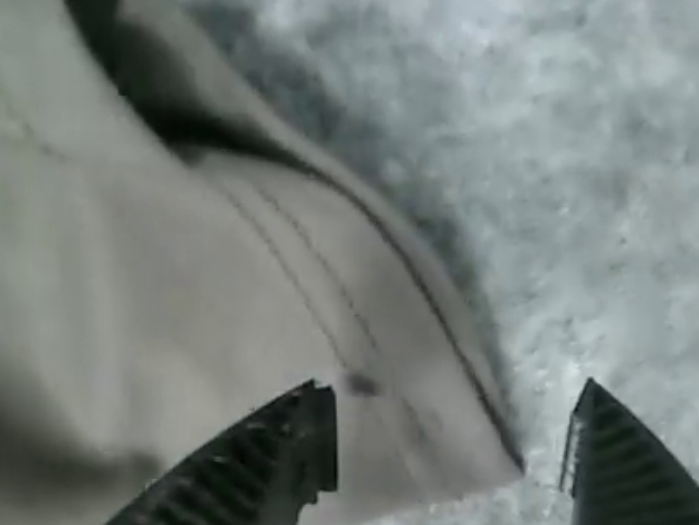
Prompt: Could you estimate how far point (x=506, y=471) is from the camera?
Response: 0.137 meters

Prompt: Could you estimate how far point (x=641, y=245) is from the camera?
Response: 0.118 meters

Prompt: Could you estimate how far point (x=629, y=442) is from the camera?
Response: 0.104 meters

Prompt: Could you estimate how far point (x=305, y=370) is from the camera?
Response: 0.131 meters

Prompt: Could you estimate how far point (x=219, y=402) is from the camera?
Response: 0.135 meters

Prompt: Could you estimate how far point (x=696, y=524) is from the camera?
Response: 0.088 meters

